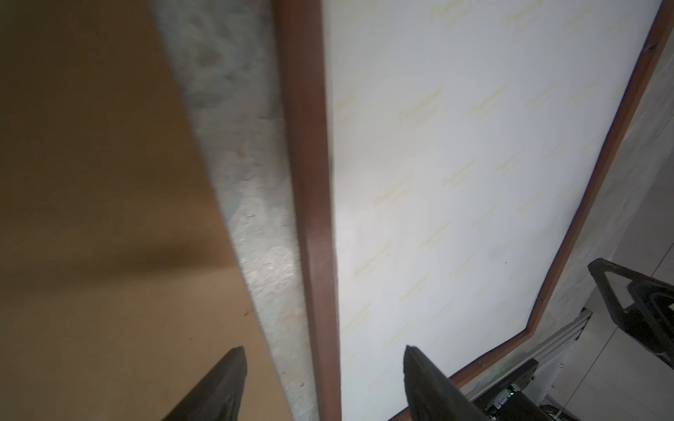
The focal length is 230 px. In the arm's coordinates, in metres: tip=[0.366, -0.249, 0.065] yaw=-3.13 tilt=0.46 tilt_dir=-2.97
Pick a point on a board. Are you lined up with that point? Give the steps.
Board: at (91, 182)
Where the gripper would land: (284, 280)
Error right in the picture ~ -0.068 m
Error up in the picture ~ 0.062 m
Picture right, in the arm's axes = (cos(yaw), sin(yaw)) = (cos(-3.13), sin(-3.13)) = (-1.000, -0.012)
Picture up, in the arm's axes = (-sin(yaw), cos(yaw)) = (0.012, -1.000)
Move = error right * picture right + error up * picture up = -0.068 * (-1.000, -0.012) + 0.062 * (0.012, -1.000) = (0.069, -0.061) m
New position = tip + move = (0.366, -0.249) + (0.069, -0.061) = (0.435, -0.310) m
Length of the move = sqrt(0.069**2 + (-0.061)**2) = 0.092 m
Lined up (within 0.02 m)? 0.092 >= 0.02, so no
